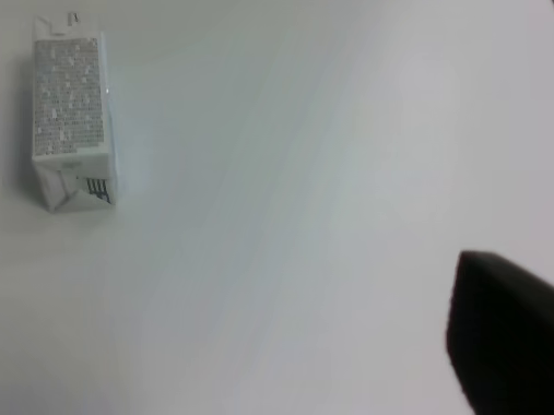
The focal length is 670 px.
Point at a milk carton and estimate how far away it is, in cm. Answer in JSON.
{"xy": [72, 120], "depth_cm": 36.6}
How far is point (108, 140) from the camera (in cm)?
36.3
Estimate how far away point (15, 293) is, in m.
0.38
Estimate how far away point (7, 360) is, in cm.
35.7
